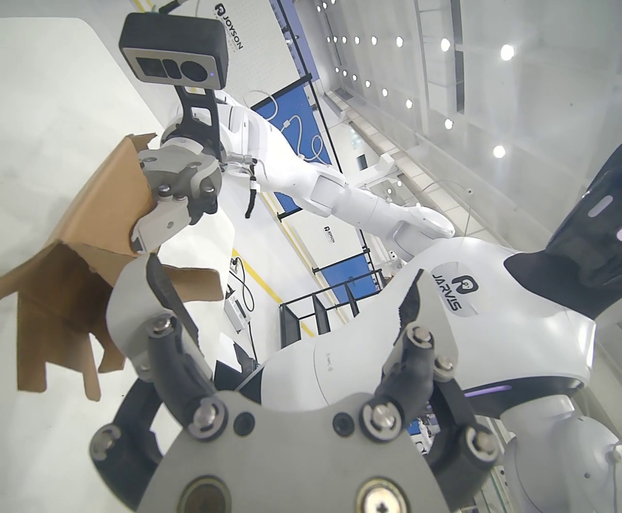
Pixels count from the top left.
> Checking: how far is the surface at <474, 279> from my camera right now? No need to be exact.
Depth: 0.3 m.
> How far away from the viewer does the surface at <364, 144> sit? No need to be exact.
5.6 m from the camera.
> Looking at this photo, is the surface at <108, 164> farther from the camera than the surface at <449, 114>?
No
